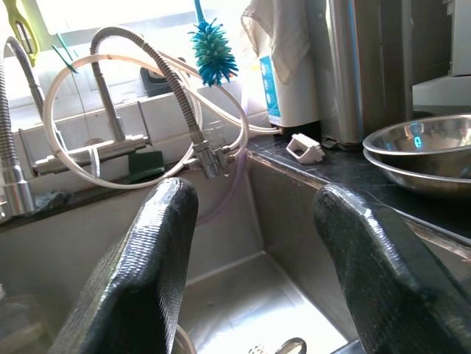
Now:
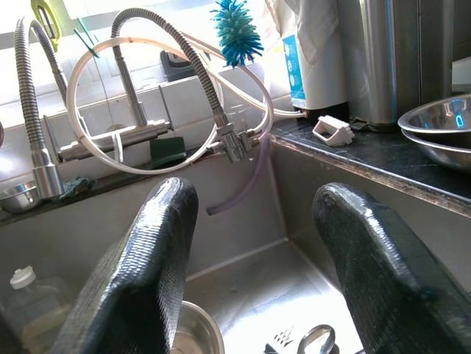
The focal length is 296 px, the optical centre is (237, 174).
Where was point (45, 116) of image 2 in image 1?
[20, 130]
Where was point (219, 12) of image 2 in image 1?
[196, 34]
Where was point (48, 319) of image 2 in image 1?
[16, 339]
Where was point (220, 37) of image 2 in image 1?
[197, 58]
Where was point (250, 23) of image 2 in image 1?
[226, 45]
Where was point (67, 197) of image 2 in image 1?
[41, 211]
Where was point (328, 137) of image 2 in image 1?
[300, 155]
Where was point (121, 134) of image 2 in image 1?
[98, 149]
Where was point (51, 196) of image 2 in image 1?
[22, 213]
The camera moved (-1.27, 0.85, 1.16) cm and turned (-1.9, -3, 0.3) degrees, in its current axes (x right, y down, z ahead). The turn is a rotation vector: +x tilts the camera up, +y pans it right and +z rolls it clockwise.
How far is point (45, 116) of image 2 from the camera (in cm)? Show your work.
In image 1: (20, 130)
Lens distortion: small
With the camera's turn undone = (20, 130) rotated by (1.9, 3, -0.3) degrees = (42, 123)
Disparity in y = 123 - 116 = 7 px, too small to triangulate
Depth ≈ 47.6 cm
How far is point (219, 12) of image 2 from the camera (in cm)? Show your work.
In image 1: (196, 34)
Lens distortion: small
With the camera's turn undone = (196, 34) rotated by (1.9, 3, -0.3) degrees = (210, 23)
Disparity in y = 23 - 12 = 11 px
Pixels from centre = 23 - 174 = -151 px
Depth = (focal length × move down - pixels from centre × move ahead) / disparity = (296 × 0.85 - (-151) × 1.16) / 11 = (251.6 - (-175.16)) / 11 = 426.76 / 11 = 38.8 cm
